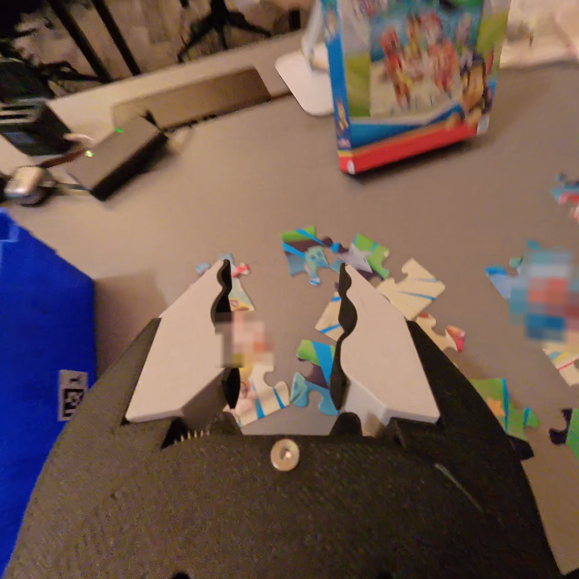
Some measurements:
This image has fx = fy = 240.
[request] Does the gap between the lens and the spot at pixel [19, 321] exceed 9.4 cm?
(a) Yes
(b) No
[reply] a
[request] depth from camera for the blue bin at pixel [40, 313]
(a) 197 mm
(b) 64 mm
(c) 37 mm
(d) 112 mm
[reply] a
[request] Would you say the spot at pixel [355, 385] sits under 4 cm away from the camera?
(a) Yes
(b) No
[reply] b
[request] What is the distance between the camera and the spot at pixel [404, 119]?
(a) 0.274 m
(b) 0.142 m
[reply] a
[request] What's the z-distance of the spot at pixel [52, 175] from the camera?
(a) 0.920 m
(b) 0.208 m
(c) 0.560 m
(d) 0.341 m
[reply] d
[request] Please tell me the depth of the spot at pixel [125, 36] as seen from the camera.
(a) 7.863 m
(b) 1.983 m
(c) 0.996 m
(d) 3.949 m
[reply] b
